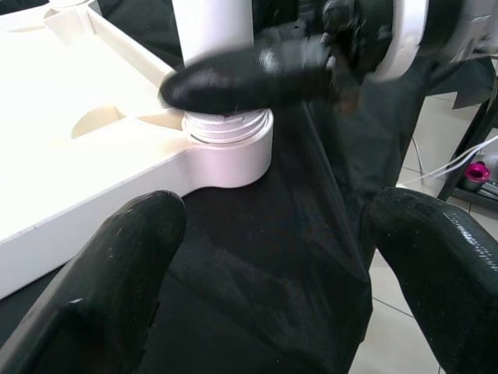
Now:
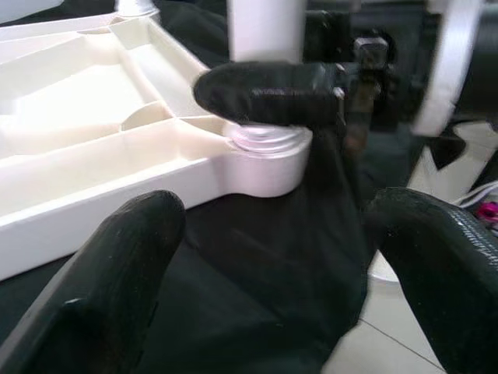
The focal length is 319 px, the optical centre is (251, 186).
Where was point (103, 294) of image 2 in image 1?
on the gripper
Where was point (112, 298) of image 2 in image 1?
on the gripper
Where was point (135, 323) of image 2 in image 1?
on the gripper
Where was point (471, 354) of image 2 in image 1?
on the gripper
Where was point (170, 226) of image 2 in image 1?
on the gripper
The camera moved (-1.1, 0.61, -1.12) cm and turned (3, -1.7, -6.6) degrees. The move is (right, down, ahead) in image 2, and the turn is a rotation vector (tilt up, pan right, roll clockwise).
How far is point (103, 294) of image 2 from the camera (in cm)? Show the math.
In image 1: it moves with the camera, so can't triangulate
Estimated depth ≈ 5.6 cm
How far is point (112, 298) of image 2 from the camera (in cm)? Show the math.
In image 1: it moves with the camera, so can't triangulate
Estimated depth ≈ 5.7 cm
